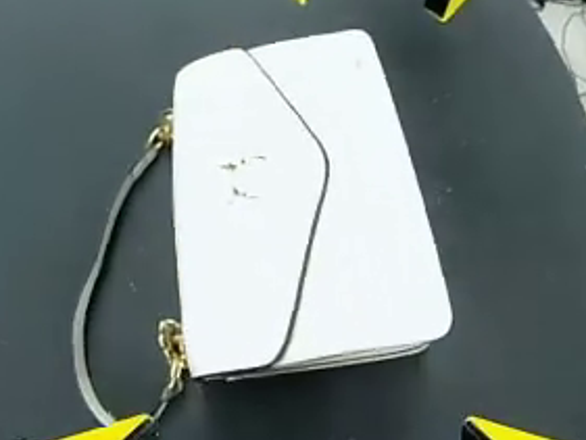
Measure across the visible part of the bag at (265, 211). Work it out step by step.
Physical span ~ 13.8 cm
Edges: (173, 227), (420, 185)
Apparent span = sqrt((420 - 173)**2 + (227 - 185)**2) = 251 px
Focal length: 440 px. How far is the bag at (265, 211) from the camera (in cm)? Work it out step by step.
Distance from the camera = focal length * physical span / apparent span = 440 * 13.8 / 251 = 24.2 cm
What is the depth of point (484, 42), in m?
0.332
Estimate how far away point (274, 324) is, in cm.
21.5
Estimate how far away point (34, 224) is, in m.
0.292
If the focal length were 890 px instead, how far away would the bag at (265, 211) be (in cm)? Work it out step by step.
Distance from the camera = focal length * physical span / apparent span = 890 * 13.8 / 251 = 48.9 cm
